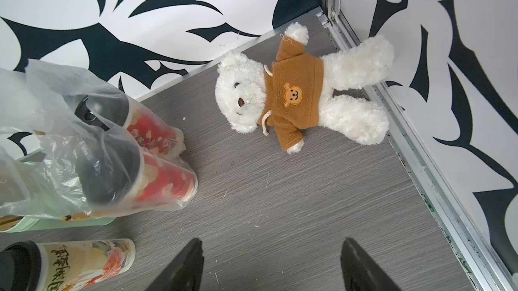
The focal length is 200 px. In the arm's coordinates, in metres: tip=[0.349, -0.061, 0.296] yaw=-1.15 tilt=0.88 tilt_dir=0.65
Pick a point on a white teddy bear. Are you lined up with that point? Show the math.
White teddy bear: pixel (297, 92)
Going straight down, the gripper lands at: (319, 228)
Gap right in the image ≈ -0.017 m
Gap up in the image ≈ 0.206 m
Image right, in the arm's axes = (cos(yaw), sin(yaw)) = (cos(-1.15), sin(-1.15)) = (0.408, -0.913)
Image up, in the arm's axes = (-sin(yaw), cos(yaw)) = (0.913, 0.408)
Move = gap right × image right + gap up × image up = -0.017 × (0.408, -0.913) + 0.206 × (0.913, 0.408) = (0.181, 0.100) m
Target = tip + move = (0.349, -0.061) + (0.181, 0.100) = (0.530, 0.039) m
Length of the move = √(0.181² + 0.100²) = 0.207 m
Lined up (within 0.02 m)? 0.207 ≥ 0.02, so no
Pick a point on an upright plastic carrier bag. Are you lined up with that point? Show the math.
Upright plastic carrier bag: pixel (93, 144)
Going straight down, the gripper lands at: (319, 228)
Gap right in the image ≈ -0.227 m
Gap up in the image ≈ 0.083 m
Image right, in the arm's axes = (cos(yaw), sin(yaw)) = (cos(-1.15), sin(-1.15)) = (0.408, -0.913)
Image up, in the arm's axes = (-sin(yaw), cos(yaw)) = (0.913, 0.408)
Move = gap right × image right + gap up × image up = -0.227 × (0.408, -0.913) + 0.083 × (0.913, 0.408) = (-0.017, 0.241) m
Target = tip + move = (0.349, -0.061) + (-0.017, 0.241) = (0.332, 0.180) m
Length of the move = √((-0.017)² + 0.241²) = 0.242 m
Lined up (within 0.02 m)? 0.242 ≥ 0.02, so no
